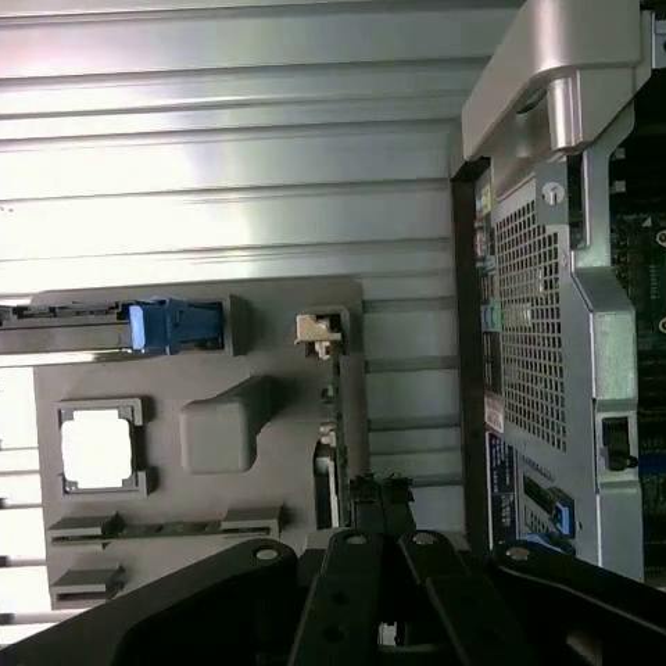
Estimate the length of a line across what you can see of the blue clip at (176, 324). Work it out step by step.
True size ~ 2.4 cm
Edges: (176, 299), (176, 353)
Apparent size = 353 - 299 = 54 px
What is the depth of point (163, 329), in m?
0.212
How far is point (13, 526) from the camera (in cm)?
36.8
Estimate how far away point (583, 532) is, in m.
0.213
